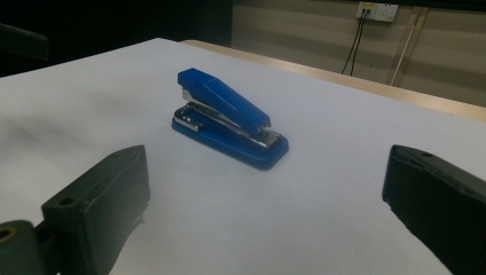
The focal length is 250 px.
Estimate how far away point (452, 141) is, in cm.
26.7
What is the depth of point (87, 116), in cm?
31.1
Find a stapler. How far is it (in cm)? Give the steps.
Pixel: (220, 119)
Opposite edges: (214, 148), (241, 96)
Span in pixels = √((241 - 214)² + (148 - 96)²) = 59 px
Actual span ≈ 5.9 cm
Distance from the camera = focal length × actual span / span in pixels = 250 × 5.9 / 59 = 25.0 cm
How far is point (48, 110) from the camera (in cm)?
32.3
